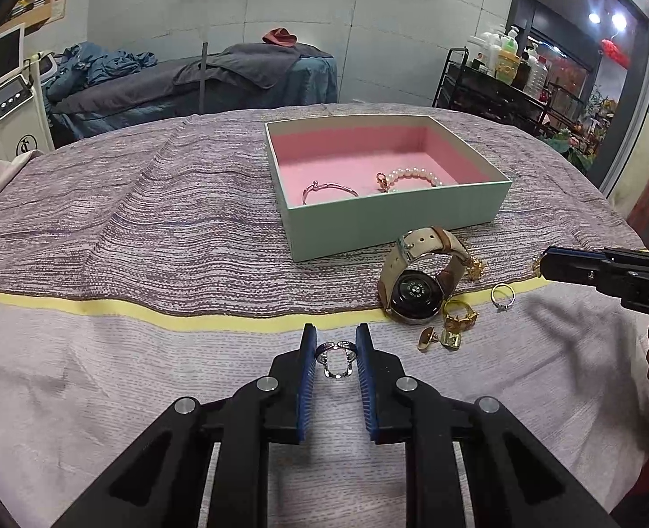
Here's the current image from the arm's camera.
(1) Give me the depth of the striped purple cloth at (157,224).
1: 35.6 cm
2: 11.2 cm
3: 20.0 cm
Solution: 3
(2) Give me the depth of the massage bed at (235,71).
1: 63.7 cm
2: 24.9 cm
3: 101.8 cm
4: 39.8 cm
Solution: 1
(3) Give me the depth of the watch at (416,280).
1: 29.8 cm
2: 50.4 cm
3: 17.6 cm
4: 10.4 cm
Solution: 3
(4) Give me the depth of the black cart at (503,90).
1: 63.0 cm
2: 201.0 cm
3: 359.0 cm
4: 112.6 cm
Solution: 1
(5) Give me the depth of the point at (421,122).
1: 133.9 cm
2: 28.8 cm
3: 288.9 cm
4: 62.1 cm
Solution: 2
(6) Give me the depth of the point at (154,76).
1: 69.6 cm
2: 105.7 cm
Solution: 1
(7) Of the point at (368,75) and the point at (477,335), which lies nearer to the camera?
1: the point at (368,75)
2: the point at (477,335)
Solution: 2
